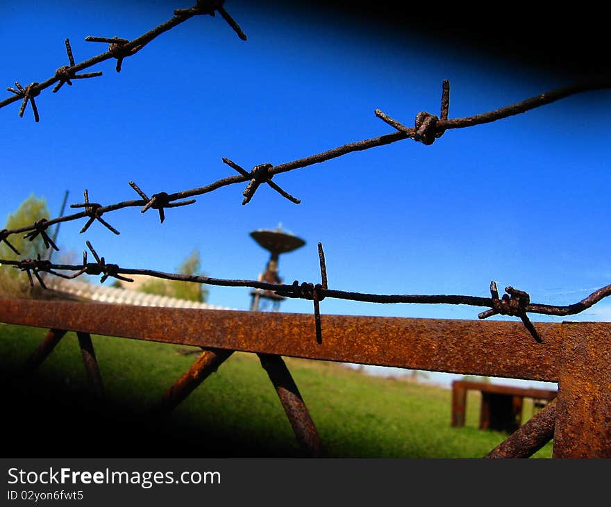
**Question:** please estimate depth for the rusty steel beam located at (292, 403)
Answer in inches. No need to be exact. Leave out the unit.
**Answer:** 24

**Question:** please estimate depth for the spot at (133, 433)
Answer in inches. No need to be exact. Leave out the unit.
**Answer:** 34

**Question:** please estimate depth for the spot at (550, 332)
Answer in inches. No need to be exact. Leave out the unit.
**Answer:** 20

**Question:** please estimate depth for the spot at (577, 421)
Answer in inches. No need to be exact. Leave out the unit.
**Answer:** 20

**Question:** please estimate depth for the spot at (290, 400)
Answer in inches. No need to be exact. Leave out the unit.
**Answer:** 24

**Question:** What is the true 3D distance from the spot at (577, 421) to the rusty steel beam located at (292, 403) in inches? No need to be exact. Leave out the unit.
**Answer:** 11

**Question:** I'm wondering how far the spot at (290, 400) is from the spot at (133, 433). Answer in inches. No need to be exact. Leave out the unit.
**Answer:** 15

